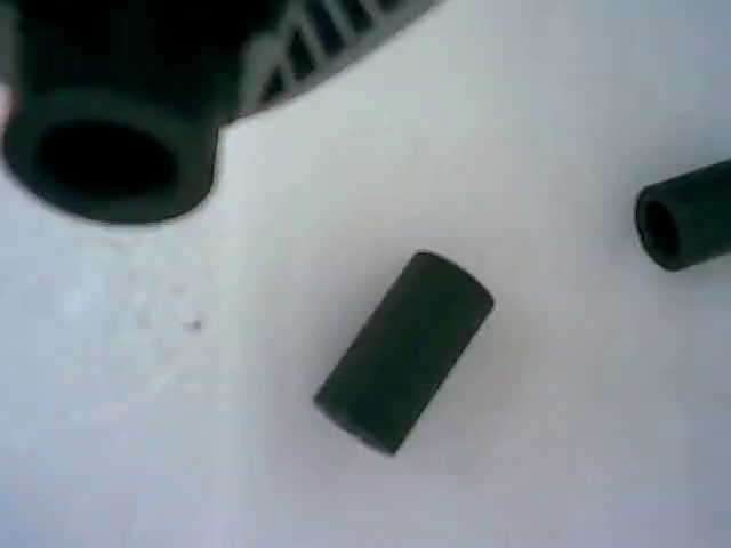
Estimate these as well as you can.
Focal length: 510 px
Input: Depth to the point at [501, 251], please. [centimetres] Use a full sentence.
Output: Measured from the camera, the point at [501, 251] is 22.0 cm away.
Input: Depth to the point at [599, 105], please. [centimetres] Use a full sentence.
Output: Measured from the camera, the point at [599, 105] is 21.5 cm away.
Input: Depth to the point at [354, 325], please. [centimetres] Use a full sentence.
Output: Measured from the camera, the point at [354, 325] is 22.7 cm away.
Input: Depth to the point at [292, 114], please. [centimetres] Use a full sentence.
Output: Measured from the camera, the point at [292, 114] is 22.5 cm away.
Input: How much distance lies between the point at [599, 105] and the point at [501, 251], point to point (centimetres)? Use a full sentence.
Output: The vector from the point at [599, 105] to the point at [501, 251] has a length of 7.2 cm.
